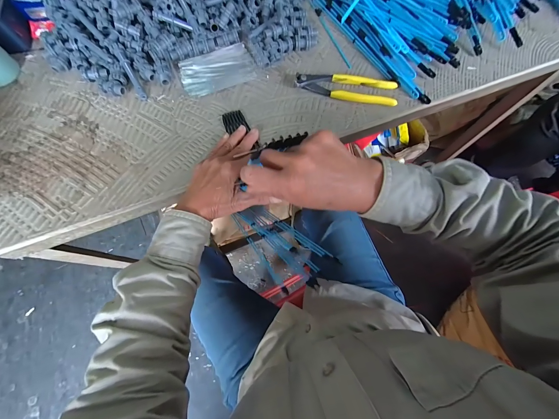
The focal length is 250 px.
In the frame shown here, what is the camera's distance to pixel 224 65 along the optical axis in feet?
1.399

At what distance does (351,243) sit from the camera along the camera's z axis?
1.687ft

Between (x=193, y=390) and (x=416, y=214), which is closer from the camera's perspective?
(x=416, y=214)

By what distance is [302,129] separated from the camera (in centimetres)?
39.0

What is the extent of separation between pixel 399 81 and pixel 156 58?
40.3 centimetres

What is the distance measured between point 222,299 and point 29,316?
101.7cm

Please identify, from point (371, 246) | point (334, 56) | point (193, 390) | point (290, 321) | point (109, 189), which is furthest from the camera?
point (193, 390)

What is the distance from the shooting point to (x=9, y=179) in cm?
35.5

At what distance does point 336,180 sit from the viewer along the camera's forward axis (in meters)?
0.237

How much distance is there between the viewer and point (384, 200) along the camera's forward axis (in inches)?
9.42

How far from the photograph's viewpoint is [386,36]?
420 mm

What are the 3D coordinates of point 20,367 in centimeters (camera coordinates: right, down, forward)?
(-97.4, 59.5, 93.6)

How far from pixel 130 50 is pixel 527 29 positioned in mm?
706

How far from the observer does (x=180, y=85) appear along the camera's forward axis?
0.406 meters

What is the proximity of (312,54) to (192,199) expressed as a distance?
33.6cm

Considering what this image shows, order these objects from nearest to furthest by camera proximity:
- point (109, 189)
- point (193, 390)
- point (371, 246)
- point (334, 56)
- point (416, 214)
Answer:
point (416, 214) → point (109, 189) → point (334, 56) → point (371, 246) → point (193, 390)

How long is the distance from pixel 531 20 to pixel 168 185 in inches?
27.94

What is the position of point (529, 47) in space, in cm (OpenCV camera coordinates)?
(44.4, -28.6, 44.0)

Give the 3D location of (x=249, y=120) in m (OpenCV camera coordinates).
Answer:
(-0.047, -0.141, 0.395)

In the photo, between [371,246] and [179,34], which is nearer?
[179,34]

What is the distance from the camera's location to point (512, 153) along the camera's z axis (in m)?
0.874

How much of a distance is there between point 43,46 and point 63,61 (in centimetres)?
5.6
